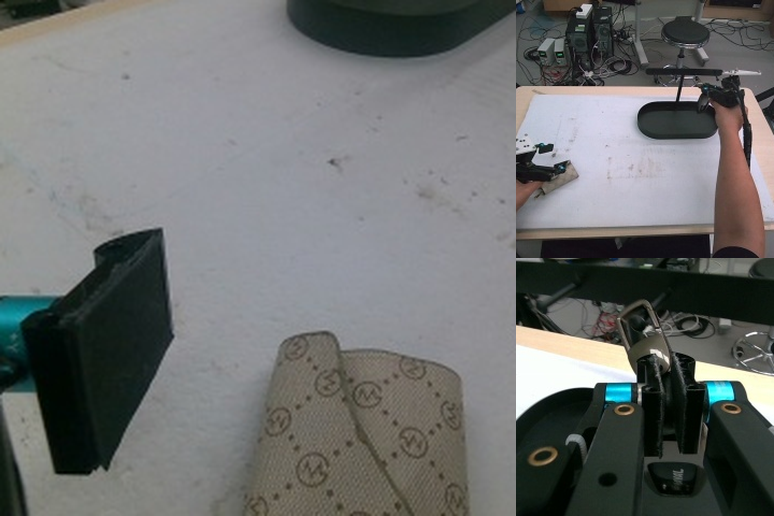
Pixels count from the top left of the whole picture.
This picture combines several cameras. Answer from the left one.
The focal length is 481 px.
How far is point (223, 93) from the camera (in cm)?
30.2
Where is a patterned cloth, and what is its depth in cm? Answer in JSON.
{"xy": [366, 435], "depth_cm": 13.1}
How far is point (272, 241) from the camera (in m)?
0.217
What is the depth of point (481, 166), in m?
0.261
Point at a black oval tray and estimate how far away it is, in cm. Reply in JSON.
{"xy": [411, 21], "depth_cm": 32.3}
